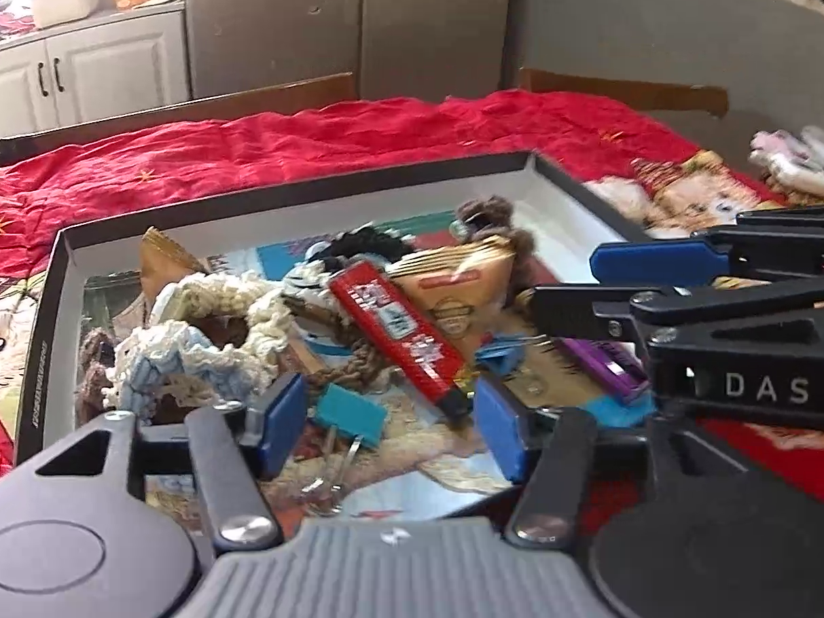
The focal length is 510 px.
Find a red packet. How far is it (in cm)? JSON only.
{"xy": [395, 331], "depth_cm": 20.5}
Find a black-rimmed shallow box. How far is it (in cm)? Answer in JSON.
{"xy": [293, 199], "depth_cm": 29.4}
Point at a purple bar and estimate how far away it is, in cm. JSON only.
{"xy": [602, 369], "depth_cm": 21.7}
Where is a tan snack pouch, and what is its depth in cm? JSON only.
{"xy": [456, 284], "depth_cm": 22.1}
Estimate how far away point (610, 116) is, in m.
0.548
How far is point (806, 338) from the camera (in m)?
0.088
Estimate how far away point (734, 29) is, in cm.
81.1
